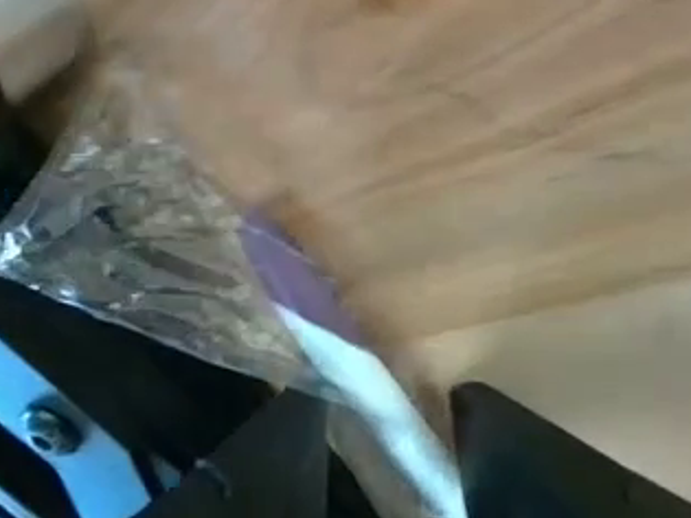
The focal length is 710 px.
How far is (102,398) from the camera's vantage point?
9.2cm

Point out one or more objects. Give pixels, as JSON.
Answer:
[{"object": "crinkled clear wrapper", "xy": [170, 264]}]

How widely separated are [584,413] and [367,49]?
0.062 metres

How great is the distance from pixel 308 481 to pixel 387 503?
3.3 cm

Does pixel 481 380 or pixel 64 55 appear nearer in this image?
pixel 64 55

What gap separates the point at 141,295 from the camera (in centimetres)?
9.2

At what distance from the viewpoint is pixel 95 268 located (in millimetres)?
90

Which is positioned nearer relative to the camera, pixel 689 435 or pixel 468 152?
pixel 468 152

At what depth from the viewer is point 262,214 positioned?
0.091 metres

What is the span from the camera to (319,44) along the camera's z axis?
7.7cm

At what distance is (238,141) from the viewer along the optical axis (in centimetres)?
8.7

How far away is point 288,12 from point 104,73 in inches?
0.94

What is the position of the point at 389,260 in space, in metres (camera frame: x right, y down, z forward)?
(0.006, 0.000, 0.094)

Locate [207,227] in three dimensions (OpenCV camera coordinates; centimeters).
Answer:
(-1.8, -0.4, 9.0)

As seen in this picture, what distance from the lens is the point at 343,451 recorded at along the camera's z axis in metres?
0.102

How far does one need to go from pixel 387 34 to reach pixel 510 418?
4.7 centimetres

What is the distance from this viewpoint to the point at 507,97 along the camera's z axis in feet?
0.248
